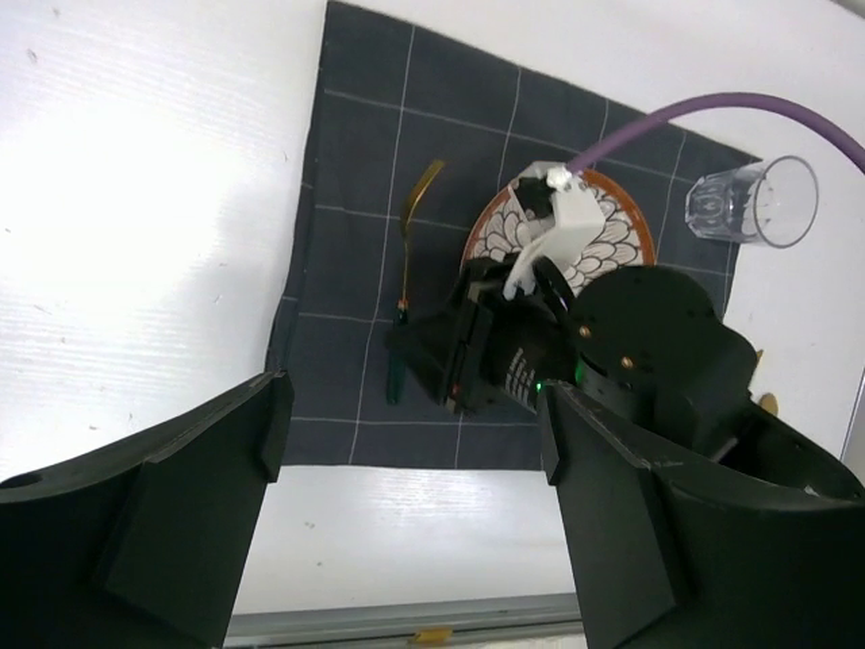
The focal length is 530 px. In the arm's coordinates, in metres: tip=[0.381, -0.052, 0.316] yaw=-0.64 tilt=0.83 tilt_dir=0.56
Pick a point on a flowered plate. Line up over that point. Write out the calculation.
Flowered plate: pixel (500, 233)
Going straight down, the gripper lands at: (291, 307)
Gap right in the picture ≈ 0.182 m
Gap up in the picture ≈ 0.062 m
Picture right, in the arm's axes = (cos(yaw), sin(yaw)) = (cos(-0.64), sin(-0.64)) = (0.802, -0.597)
Picture up, in the arm's axes = (-sin(yaw), cos(yaw)) = (0.597, 0.802)
Move = gap right × picture right + gap up × picture up = 0.182 × (0.802, -0.597) + 0.062 × (0.597, 0.802) = (0.183, -0.059) m
New position = tip + move = (0.381, -0.052) + (0.183, -0.059) = (0.564, -0.111) m
Distance to move = √(0.183² + (-0.059)²) = 0.192 m
Lined up to begin with (within 0.02 m)? 0.192 ≥ 0.02, so no
